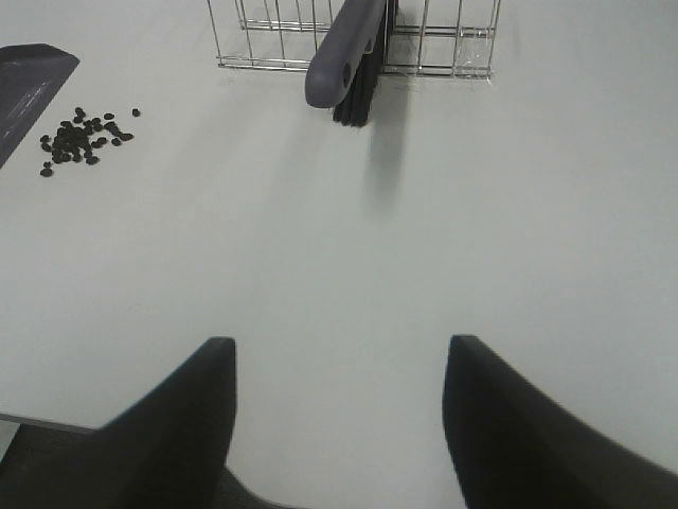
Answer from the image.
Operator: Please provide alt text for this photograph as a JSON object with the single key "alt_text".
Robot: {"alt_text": "A pale tabletop with a scattering of small dark pieces, a dark-handled brush and a wire rack, seen between two gripper fingers."}
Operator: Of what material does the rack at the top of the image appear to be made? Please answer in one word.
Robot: Metal
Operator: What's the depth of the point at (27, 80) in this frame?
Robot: 0.593 metres.
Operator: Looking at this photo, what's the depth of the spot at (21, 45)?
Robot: 0.640 metres.
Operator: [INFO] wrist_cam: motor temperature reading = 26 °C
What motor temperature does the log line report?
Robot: The log line reports a motor temperature of 26 °C.
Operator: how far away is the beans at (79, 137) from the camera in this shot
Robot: 0.527 metres.
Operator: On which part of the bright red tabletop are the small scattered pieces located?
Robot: The tabletop is white or pale grey, not red; the pieces are at the upper left.
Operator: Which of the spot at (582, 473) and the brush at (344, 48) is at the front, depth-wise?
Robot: The spot at (582, 473).
